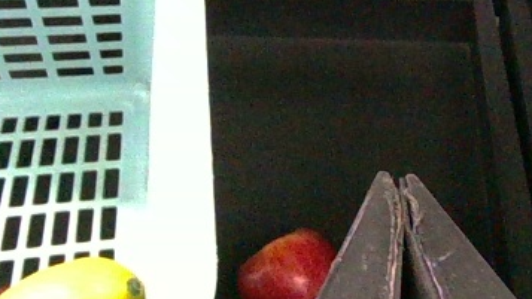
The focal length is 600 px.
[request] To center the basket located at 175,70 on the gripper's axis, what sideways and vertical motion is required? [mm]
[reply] left 71, then down 41
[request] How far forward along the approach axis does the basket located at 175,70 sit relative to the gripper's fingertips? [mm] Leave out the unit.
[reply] 110
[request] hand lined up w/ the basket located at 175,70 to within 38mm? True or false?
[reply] false
